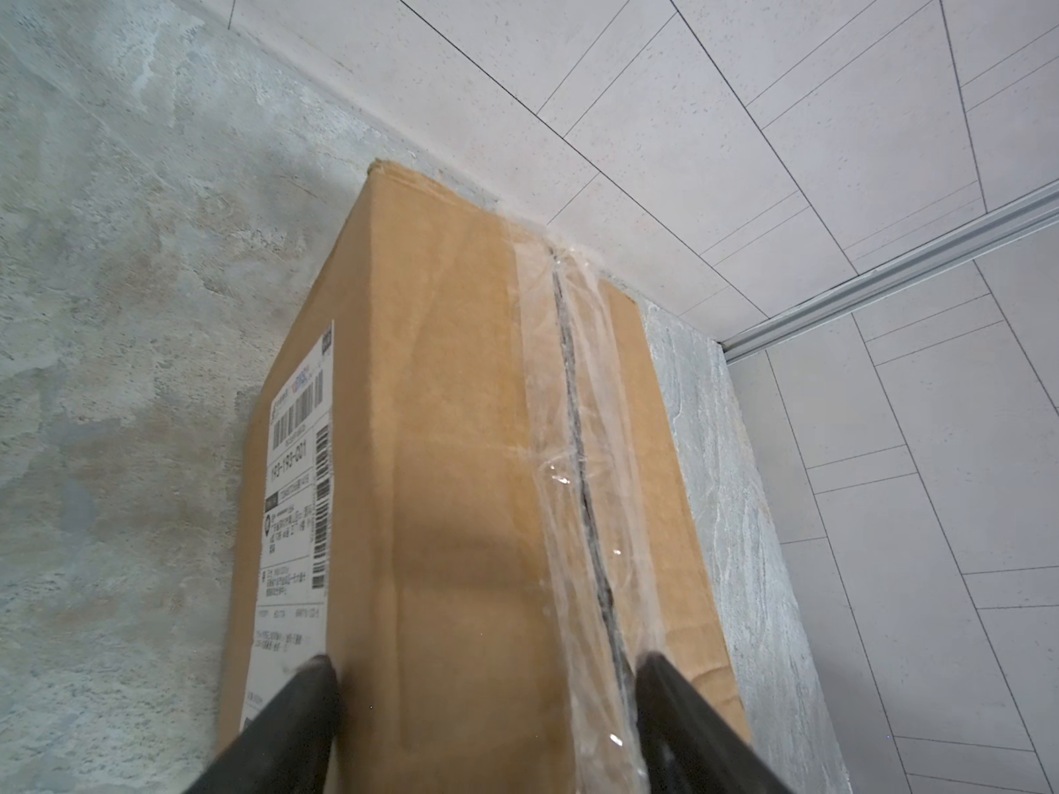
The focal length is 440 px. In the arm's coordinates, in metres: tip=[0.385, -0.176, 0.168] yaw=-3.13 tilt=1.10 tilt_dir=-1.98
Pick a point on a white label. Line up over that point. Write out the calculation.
White label: pixel (290, 495)
Going straight down, the gripper lands at: (482, 679)
Gap right in the image ≈ -0.030 m
Gap up in the image ≈ 0.047 m
Image right, in the arm's axes = (cos(yaw), sin(yaw)) = (cos(-3.13), sin(-3.13)) = (-1.000, -0.012)
Image up, in the arm's axes = (-sin(yaw), cos(yaw)) = (0.012, -1.000)
Move = gap right × image right + gap up × image up = -0.030 × (-1.000, -0.012) + 0.047 × (0.012, -1.000) = (0.031, -0.047) m
Goal = tip + move = (0.385, -0.176) + (0.031, -0.047) = (0.416, -0.223) m
Distance to move = √(0.031² + (-0.047)²) = 0.056 m
Lined up before moving (within 0.02 m)? 0.056 ≥ 0.02, so no
